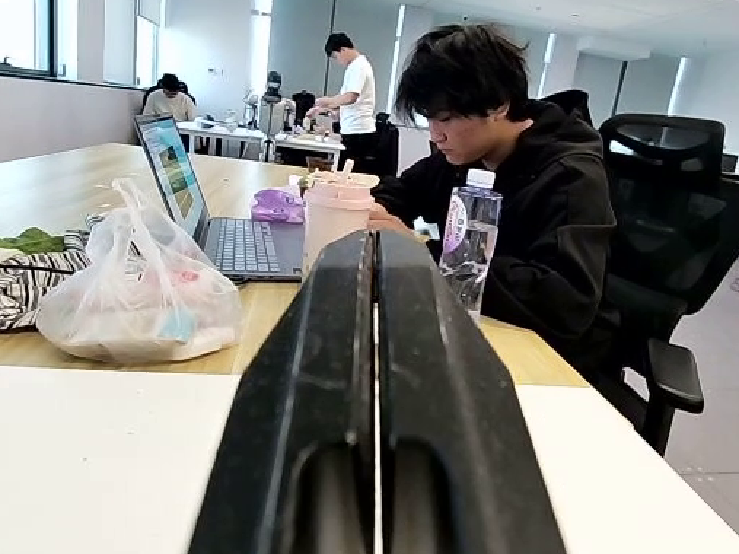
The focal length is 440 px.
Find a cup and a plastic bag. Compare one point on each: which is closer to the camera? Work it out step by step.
Cup: at (340, 199), depth ~ 55.7 cm
Plastic bag: at (149, 301), depth ~ 45.2 cm
Comparison: 45.2 < 55.7
Closer to the camera: plastic bag
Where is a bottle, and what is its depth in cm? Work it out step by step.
Position in the image: (470, 235)
Edges: (443, 238), (493, 248)
Apparent size = sqrt((493 - 443)**2 + (248 - 238)**2) = 51 px
True size ~ 6.2 cm
Distance from the camera = focal length * true size / apparent size = 440 * 6.2 / 51 = 53.5 cm
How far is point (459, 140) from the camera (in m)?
0.86
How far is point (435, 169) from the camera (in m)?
1.05
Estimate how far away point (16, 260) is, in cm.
55.8
